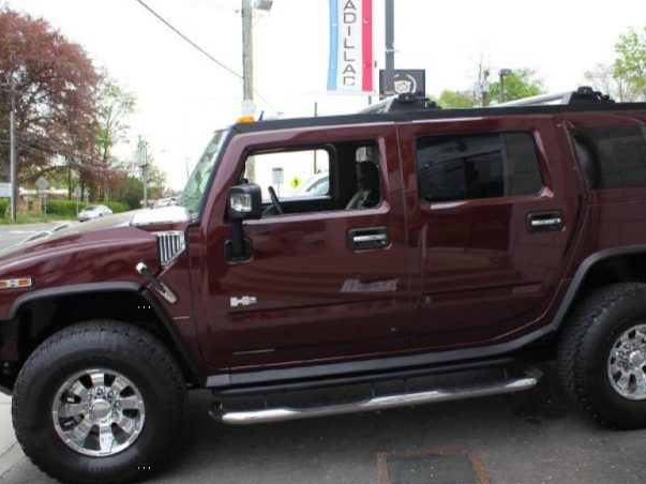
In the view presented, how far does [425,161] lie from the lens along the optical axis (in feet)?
13.1

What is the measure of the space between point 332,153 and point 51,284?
214 centimetres

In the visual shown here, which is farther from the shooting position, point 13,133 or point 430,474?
point 13,133

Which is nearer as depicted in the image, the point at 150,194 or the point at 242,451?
the point at 242,451

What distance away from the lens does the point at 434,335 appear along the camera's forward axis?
159 inches

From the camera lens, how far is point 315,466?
3.94 m

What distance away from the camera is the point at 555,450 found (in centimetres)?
396

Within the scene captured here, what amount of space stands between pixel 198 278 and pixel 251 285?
0.99ft

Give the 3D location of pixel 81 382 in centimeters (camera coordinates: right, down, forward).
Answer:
(-137, 80, 374)

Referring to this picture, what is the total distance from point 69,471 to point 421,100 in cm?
309

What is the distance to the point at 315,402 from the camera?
4883 millimetres

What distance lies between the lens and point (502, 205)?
13.1 feet

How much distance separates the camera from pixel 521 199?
4.03 meters

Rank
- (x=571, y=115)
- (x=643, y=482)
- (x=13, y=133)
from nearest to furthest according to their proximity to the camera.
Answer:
(x=643, y=482), (x=571, y=115), (x=13, y=133)

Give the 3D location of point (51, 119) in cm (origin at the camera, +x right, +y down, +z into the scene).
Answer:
(-2092, -948, 5127)

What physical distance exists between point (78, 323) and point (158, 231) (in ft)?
2.38

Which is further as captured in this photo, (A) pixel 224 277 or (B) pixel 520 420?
(B) pixel 520 420

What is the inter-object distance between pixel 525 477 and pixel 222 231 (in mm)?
2241

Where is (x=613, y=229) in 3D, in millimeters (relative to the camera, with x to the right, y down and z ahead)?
(1869, -80, 4088)

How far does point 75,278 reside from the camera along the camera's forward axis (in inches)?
146

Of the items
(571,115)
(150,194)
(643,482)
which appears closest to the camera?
(643,482)

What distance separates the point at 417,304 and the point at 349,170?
51.9 inches

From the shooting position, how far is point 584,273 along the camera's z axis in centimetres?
404
